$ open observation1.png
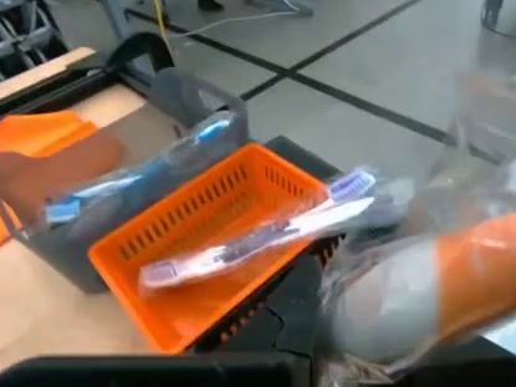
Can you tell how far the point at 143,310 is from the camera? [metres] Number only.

0.27

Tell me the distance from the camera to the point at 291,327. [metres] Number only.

0.07

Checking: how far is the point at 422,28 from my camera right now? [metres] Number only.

2.38

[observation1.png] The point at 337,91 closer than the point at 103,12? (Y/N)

Y

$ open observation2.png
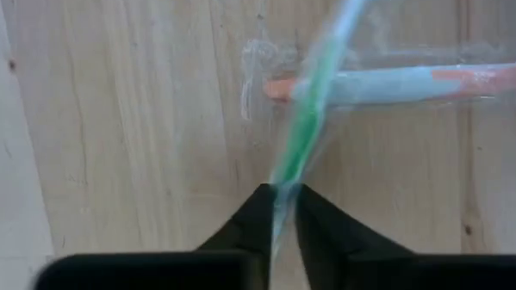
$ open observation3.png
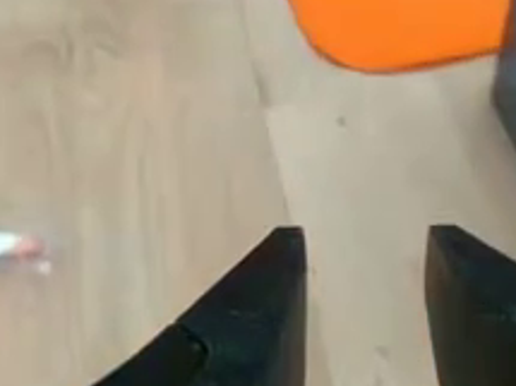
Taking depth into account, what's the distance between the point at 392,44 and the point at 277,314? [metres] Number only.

0.36

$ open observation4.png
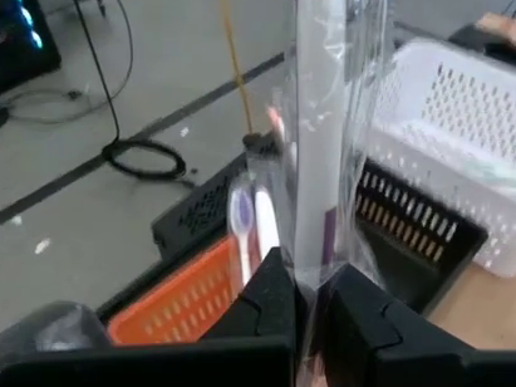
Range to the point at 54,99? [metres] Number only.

1.96

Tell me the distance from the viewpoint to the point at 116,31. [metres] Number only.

2.42

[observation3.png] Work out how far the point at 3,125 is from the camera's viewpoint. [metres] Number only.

0.38

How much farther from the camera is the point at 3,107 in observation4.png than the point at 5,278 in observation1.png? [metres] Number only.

1.56

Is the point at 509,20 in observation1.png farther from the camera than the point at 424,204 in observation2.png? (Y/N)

Y

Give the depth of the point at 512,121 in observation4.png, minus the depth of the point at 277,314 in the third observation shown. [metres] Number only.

0.28

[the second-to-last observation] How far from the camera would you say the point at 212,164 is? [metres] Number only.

0.37

